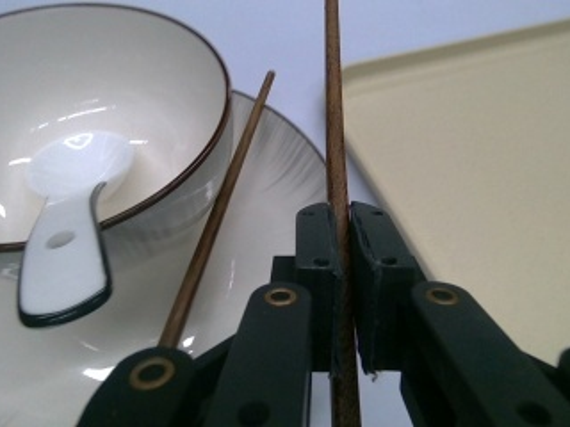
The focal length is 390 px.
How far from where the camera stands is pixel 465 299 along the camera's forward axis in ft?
0.224

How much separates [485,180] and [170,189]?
176 mm

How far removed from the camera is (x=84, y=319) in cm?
15.8

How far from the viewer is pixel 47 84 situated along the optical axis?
16.4 cm

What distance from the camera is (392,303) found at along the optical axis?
0.075 meters

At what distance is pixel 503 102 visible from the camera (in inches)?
9.74

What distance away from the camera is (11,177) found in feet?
0.521

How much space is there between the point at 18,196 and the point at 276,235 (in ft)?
0.350

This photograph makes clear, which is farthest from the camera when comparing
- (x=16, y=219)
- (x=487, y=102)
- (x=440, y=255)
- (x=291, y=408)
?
(x=487, y=102)

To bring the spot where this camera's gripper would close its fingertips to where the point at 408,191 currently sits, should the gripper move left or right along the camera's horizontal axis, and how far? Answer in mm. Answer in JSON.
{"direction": "right", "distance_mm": 52}

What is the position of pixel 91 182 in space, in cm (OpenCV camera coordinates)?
(-8.2, -1.3, 16.7)

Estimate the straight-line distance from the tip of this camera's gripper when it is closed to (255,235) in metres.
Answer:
0.073

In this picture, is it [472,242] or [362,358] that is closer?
[362,358]

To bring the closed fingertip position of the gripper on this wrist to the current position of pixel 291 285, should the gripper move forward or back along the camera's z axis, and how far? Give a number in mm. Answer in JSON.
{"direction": "back", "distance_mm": 39}

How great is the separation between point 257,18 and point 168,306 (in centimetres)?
22.2

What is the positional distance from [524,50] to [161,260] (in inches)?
11.55

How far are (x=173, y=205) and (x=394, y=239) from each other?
0.219ft

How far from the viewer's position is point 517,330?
165 mm

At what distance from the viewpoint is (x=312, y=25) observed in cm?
28.4

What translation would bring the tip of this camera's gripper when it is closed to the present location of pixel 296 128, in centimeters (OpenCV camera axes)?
(-0.8, -4.8, 7.3)

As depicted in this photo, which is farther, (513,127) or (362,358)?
(513,127)

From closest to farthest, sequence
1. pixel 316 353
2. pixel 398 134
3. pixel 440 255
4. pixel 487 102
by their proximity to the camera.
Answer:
1. pixel 316 353
2. pixel 440 255
3. pixel 398 134
4. pixel 487 102

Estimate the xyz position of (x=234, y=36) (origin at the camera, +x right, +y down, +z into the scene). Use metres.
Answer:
(-0.035, -0.124, 0.272)

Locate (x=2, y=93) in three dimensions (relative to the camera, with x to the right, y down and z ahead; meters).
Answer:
(-0.111, -0.047, 0.155)

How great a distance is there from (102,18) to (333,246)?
147mm

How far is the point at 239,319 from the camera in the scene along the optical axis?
0.161 meters

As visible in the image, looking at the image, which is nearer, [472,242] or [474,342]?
[474,342]
